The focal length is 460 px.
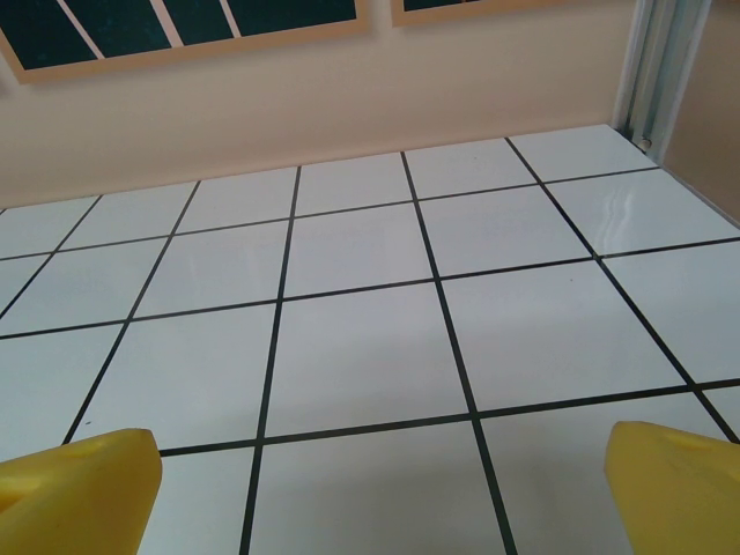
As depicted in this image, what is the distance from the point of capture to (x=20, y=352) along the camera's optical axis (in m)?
0.282

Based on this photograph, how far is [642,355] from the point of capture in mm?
223

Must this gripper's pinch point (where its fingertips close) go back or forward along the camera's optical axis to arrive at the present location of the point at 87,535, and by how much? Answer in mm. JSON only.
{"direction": "back", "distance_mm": 20}

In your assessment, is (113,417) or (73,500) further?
(113,417)

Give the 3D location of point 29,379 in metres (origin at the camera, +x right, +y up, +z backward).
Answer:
(-0.197, -0.056, -0.262)

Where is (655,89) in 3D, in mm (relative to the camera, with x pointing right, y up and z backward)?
(258, 174, -409)

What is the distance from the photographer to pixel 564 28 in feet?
1.351

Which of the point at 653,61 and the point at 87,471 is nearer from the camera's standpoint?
the point at 87,471

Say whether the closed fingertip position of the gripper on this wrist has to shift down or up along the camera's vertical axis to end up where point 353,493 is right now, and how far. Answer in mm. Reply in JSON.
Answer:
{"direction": "down", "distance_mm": 53}

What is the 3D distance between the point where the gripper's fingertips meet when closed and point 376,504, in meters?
0.105

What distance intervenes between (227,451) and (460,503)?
10.6 centimetres

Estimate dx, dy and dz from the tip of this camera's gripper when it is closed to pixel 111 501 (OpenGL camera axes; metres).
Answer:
(-0.047, -0.004, 0.014)

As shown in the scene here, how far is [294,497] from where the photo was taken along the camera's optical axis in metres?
0.189

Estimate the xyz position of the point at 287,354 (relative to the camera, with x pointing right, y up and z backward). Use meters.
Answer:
(-0.045, -0.040, -0.252)

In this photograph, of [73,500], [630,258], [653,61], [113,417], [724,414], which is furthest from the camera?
[653,61]

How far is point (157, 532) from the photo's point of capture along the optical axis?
0.606 ft

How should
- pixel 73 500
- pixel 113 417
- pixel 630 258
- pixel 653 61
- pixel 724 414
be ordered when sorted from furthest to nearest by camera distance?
pixel 653 61
pixel 630 258
pixel 113 417
pixel 724 414
pixel 73 500

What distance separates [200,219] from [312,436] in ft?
0.798

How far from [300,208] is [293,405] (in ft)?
0.641

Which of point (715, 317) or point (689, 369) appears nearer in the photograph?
point (689, 369)

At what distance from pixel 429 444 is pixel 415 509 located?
0.029 m

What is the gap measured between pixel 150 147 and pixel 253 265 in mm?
228

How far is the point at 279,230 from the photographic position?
35.3 centimetres

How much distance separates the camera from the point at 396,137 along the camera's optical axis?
456 mm

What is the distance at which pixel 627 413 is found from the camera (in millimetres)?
201

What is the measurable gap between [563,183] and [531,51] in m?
0.151

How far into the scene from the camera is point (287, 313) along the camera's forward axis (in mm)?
277
